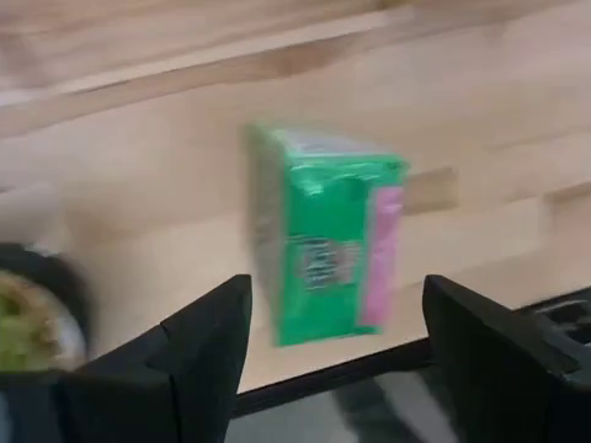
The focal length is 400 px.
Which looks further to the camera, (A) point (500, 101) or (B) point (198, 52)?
(A) point (500, 101)

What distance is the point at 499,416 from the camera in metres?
0.071

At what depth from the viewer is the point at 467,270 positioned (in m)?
0.307

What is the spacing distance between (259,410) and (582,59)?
13.75 inches

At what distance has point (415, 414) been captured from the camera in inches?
13.55

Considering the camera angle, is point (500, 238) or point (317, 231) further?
point (500, 238)

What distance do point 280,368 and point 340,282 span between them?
183 mm

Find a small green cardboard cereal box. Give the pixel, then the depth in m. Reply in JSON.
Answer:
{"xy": [323, 234], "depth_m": 0.138}

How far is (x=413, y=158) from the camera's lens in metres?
0.268

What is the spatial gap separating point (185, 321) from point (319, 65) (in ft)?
0.656

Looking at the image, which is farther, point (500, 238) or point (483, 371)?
point (500, 238)

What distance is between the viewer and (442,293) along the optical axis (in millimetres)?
92

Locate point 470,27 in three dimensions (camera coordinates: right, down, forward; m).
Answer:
(0.111, -0.122, 0.247)

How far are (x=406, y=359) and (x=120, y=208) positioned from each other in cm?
24.6

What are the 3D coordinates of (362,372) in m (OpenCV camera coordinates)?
(0.055, 0.123, 0.321)

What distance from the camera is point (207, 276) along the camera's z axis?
26.6 cm

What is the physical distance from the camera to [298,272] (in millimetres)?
142

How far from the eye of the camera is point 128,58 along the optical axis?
21.7 cm
